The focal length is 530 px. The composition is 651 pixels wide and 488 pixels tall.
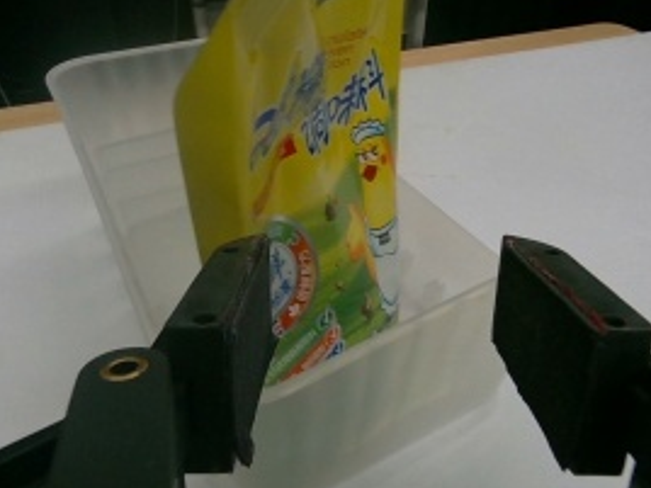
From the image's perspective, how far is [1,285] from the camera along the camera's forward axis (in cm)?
27.8

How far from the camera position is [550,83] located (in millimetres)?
490

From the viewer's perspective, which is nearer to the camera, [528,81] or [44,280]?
[44,280]

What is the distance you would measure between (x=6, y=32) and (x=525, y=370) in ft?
6.155

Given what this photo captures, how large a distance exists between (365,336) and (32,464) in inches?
5.61

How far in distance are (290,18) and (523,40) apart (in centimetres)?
58.5

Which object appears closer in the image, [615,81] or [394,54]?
[394,54]

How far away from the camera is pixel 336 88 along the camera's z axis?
17.0 centimetres

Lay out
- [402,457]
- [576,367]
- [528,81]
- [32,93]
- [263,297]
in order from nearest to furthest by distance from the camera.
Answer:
[576,367] < [263,297] < [402,457] < [528,81] < [32,93]

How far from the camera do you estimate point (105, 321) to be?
0.261m

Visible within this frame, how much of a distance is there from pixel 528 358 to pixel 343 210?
0.101m

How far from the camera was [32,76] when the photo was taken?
1.645 meters

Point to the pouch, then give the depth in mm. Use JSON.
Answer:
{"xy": [307, 139], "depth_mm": 163}

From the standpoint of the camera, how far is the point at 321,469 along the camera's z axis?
0.601ft

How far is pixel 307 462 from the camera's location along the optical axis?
0.175m

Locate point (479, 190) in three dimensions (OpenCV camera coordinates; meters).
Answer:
(0.103, -0.036, 0.352)

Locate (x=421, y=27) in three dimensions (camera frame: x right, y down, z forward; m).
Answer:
(0.310, -0.698, 1.698)

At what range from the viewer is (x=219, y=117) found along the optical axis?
130 mm
